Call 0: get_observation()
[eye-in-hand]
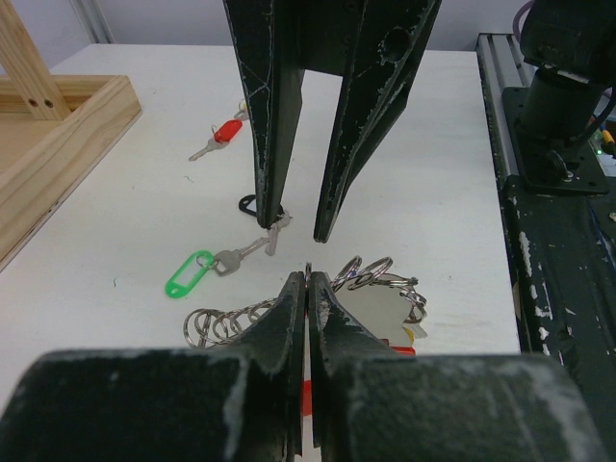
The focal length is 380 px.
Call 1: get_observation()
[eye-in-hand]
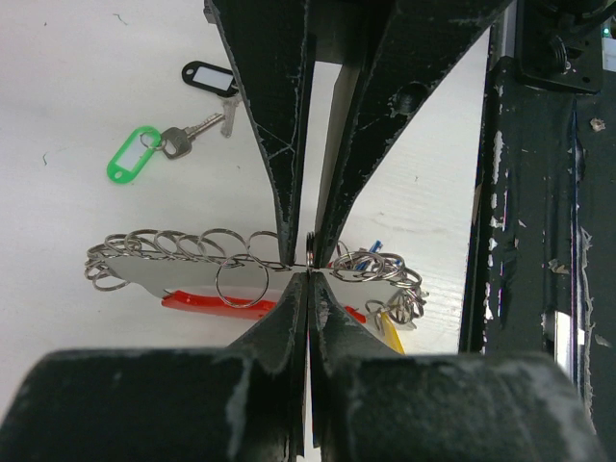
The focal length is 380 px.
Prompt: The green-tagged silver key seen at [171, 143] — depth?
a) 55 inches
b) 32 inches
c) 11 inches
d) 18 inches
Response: c

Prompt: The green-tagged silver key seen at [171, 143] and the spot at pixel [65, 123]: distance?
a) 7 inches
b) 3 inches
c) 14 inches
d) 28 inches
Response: b

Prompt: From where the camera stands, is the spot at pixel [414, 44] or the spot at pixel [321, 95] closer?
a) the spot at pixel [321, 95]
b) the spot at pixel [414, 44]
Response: b

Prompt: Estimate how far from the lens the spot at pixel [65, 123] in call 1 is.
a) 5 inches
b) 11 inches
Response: b

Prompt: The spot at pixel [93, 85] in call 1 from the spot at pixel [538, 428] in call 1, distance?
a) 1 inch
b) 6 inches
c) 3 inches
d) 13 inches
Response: d

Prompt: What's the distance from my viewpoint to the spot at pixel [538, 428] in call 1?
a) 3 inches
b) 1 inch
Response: b

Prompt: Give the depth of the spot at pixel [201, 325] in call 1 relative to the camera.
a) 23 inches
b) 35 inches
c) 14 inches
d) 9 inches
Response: d

